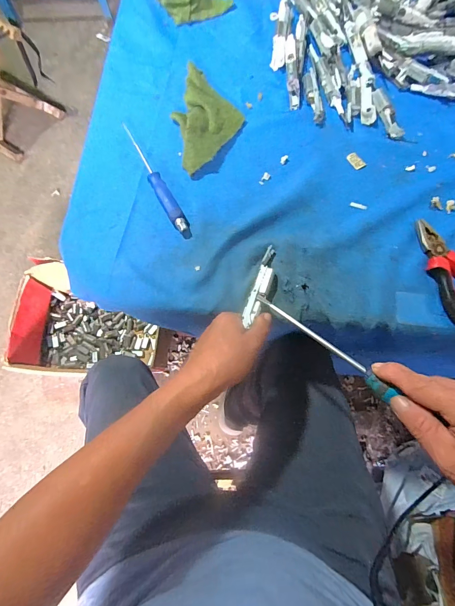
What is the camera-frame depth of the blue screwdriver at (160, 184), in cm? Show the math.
Edge pixels: (123, 126), (190, 238)
True size parallel to the image plane ≈ 17.5 cm
Size in pixels = sqrt((190 - 123)^2 + (238 - 126)^2) = 131 px
Focal length ≈ 320 px
Depth = focal length * true size / size in pixels = 320 * 17.5 / 131 = 42.7 cm
